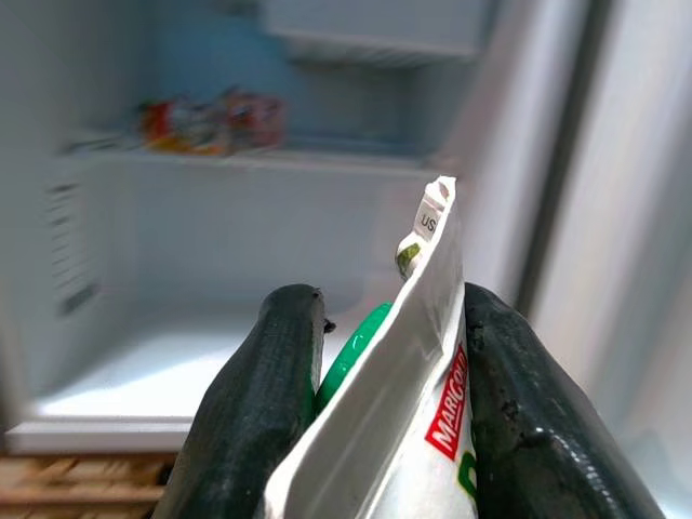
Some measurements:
**For this image, determine the depth of the spot at (x=601, y=293). Measure in meters. Digits only.**
0.250

**the depth at the spot at (x=159, y=120)? Measure in meters. Digits only.**
0.387

**Camera-to-spot at (x=563, y=384) range? Measure in meters. Digits only.**
0.064

